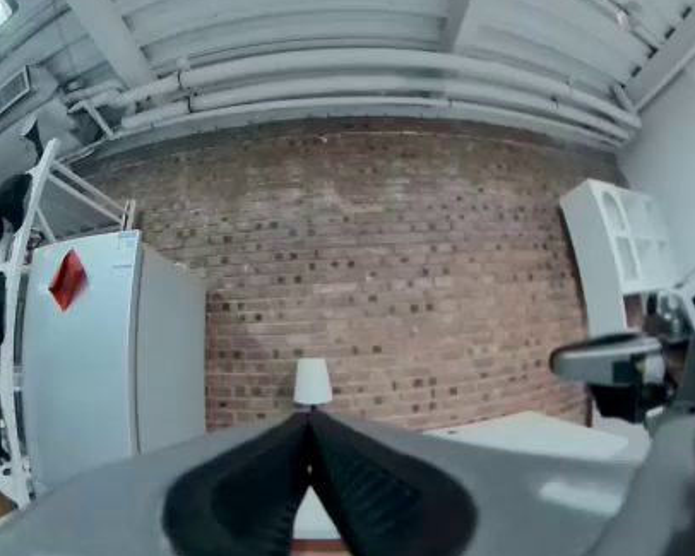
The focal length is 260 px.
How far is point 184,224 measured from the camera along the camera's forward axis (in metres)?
1.193

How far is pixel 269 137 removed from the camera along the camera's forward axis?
53.77 inches

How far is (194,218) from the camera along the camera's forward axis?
1207 mm

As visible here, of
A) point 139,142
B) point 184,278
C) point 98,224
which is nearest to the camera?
point 184,278

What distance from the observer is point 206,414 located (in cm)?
99.6

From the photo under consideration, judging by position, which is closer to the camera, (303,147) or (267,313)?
(267,313)

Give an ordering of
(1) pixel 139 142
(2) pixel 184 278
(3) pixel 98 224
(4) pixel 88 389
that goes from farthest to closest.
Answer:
(1) pixel 139 142
(3) pixel 98 224
(2) pixel 184 278
(4) pixel 88 389

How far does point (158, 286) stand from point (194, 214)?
2.243ft

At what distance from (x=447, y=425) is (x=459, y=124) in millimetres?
1739

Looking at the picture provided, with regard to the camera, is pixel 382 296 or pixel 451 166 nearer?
pixel 382 296

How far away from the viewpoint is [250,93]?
3.694ft

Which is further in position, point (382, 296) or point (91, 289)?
point (382, 296)

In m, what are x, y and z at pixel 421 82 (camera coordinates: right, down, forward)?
(0.442, -1.050, 1.230)

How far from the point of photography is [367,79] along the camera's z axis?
1193 millimetres

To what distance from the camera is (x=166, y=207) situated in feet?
3.950

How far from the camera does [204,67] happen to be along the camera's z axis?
3.104 feet

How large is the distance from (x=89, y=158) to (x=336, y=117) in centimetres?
182.1

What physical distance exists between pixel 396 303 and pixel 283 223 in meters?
0.674

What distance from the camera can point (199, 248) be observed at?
1.174m

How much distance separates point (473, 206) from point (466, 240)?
0.720 ft

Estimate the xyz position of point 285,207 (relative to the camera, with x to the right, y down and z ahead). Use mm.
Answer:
(-311, -363, 1269)

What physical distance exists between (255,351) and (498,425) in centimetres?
118.7

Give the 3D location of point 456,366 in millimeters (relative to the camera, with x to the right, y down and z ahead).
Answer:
(524, 415, 1183)
